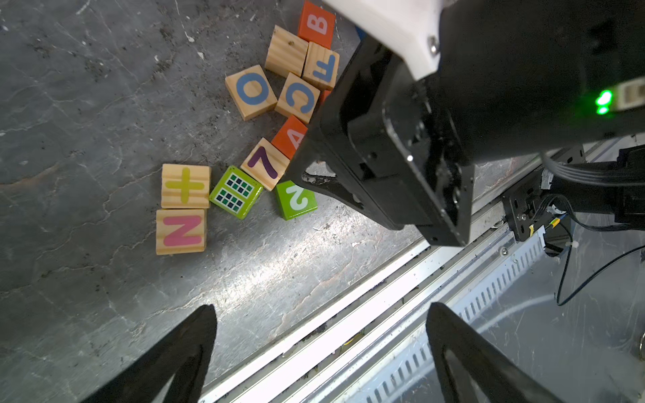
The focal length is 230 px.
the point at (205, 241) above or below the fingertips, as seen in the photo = above
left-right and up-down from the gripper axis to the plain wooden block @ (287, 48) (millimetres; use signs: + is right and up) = [-28, +104]
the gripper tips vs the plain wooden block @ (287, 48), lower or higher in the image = lower
